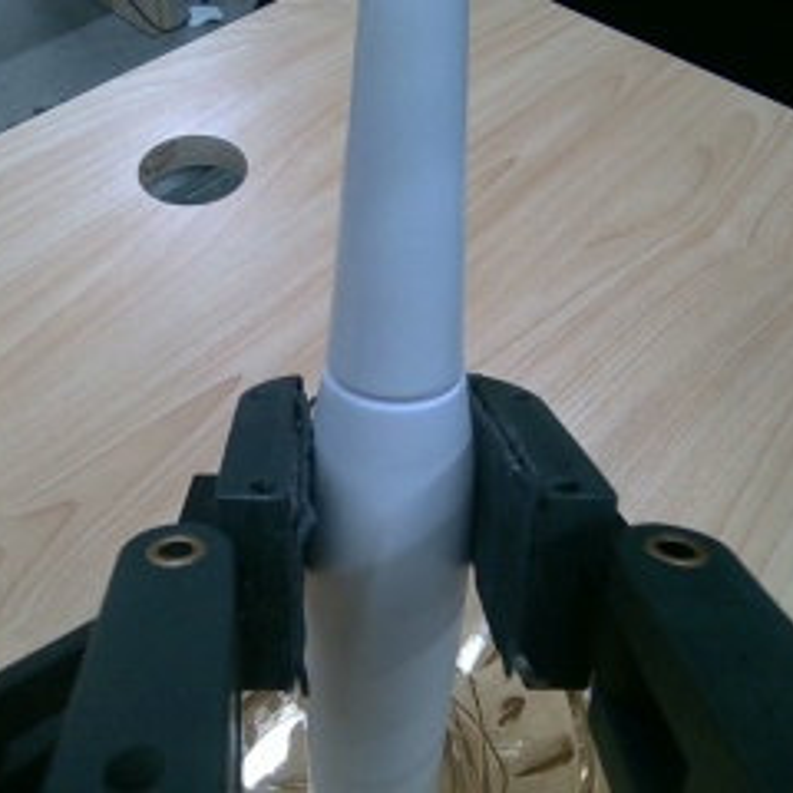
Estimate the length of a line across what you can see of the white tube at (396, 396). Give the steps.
Physical size ≈ 1.8 cm
Opposite edges: (322, 393), (468, 399)
Size in the image = √((468 − 322)² + (399 − 393)²) = 146 px
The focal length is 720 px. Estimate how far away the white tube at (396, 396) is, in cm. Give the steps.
Depth = focal length × physical size ÷ size in the image = 720 × 1.8 ÷ 146 = 8.9 cm
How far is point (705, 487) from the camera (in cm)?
23.8
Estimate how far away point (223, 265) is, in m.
0.29
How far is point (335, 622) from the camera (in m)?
0.10
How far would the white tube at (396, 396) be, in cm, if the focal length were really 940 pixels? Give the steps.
Depth = focal length × physical size ÷ size in the image = 940 × 1.8 ÷ 146 = 11.6 cm
